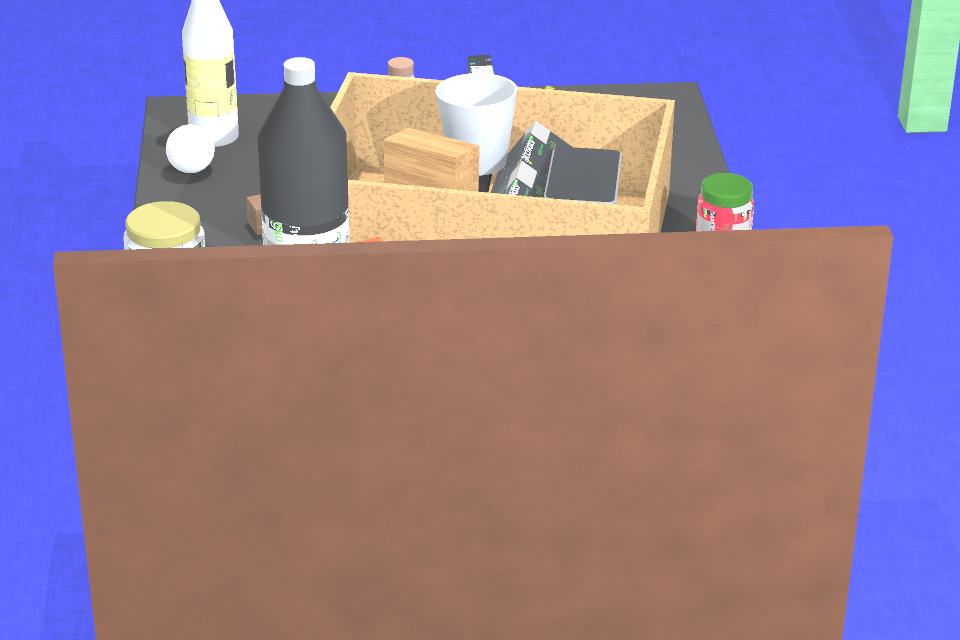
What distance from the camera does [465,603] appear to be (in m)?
2.069

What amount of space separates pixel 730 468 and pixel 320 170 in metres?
0.495

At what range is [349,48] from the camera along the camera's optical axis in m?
4.583

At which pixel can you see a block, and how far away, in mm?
(430,161), 2381 mm

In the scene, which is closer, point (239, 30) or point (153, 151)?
point (153, 151)

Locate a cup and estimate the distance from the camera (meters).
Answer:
(479, 115), 2.400 meters

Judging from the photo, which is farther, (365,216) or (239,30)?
(239,30)

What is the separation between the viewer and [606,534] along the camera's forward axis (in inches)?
80.20

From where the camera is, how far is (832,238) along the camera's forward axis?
6.173 feet

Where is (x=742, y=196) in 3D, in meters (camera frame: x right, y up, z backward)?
(0.281, 0.132, -2.329)

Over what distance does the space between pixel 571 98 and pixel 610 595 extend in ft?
2.165

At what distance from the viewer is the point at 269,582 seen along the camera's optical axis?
2.037 m

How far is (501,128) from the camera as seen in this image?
2.423 metres

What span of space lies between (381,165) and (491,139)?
0.203m

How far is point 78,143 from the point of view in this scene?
4216mm

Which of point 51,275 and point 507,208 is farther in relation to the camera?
point 51,275

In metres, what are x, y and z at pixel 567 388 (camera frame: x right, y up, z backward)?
(0.078, -0.061, -1.944)

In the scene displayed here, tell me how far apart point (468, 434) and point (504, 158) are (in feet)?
1.878

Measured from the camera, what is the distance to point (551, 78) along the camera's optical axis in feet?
14.667
